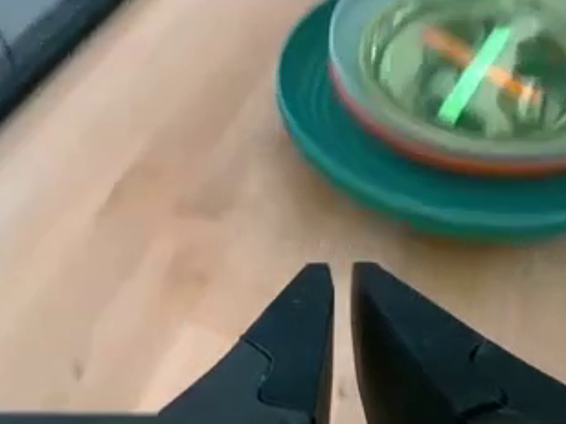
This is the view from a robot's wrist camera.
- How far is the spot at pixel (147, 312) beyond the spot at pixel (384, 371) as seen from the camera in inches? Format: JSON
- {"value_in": 10.0}
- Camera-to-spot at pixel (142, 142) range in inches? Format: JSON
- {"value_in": 16.6}
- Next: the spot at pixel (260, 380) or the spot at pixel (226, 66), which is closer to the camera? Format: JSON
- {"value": "spot at pixel (260, 380)"}
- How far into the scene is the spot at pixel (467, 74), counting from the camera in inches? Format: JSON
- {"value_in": 15.1}
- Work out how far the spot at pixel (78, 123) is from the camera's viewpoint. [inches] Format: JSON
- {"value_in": 17.2}
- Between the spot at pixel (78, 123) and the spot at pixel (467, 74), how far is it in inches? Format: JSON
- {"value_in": 10.9}
